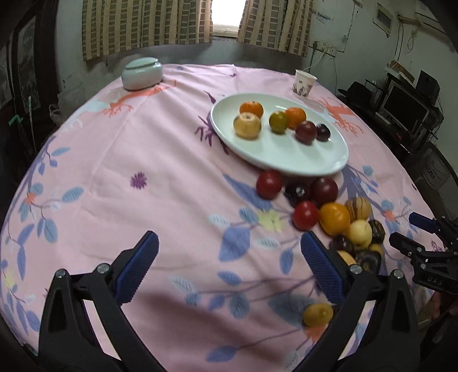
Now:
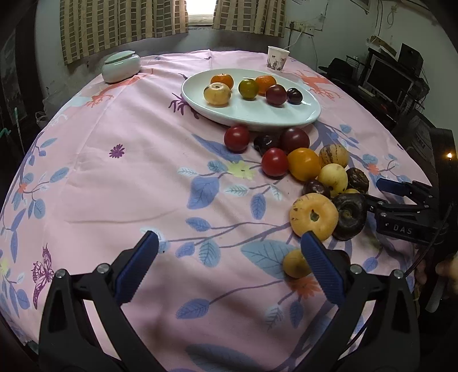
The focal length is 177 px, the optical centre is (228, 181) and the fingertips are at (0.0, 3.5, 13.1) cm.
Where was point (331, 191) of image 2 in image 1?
[355, 247]
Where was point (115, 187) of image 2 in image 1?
[139, 226]
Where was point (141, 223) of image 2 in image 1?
[169, 272]
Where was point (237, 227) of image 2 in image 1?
[266, 282]
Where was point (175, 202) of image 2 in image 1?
[206, 253]
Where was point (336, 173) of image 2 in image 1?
[364, 233]
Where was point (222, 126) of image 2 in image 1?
[253, 167]
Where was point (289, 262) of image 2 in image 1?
[310, 316]
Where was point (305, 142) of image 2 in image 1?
[335, 193]
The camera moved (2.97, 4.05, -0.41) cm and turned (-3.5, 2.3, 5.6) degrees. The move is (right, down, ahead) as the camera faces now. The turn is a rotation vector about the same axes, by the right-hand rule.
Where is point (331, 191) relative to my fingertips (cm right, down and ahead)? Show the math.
Same point in image 1: (355, 247)
Lens distortion: too large to triangulate
Depth by eye ≈ 16.8 cm
Right of the camera ≈ 11.1 cm
Down from the camera ≈ 1.0 cm
Offset = (right, down, depth) - fingertips = (11.1, 1.0, 16.8) - (0.0, 3.5, 13.1) = (11.1, -2.5, 3.7) cm
If I closed now, would that point be between the fingertips? no
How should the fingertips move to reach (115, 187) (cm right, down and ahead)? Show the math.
Same point in image 1: (139, 226)
Lens distortion: too large to triangulate
Depth by eye ≈ 17.0 cm
Right of the camera ≈ -12.8 cm
Down from the camera ≈ 0.7 cm
Offset = (right, down, depth) - fingertips = (-12.8, 0.7, 17.0) - (0.0, 3.5, 13.1) = (-12.8, -2.8, 3.9) cm
If I closed now, would that point be between the fingertips? no
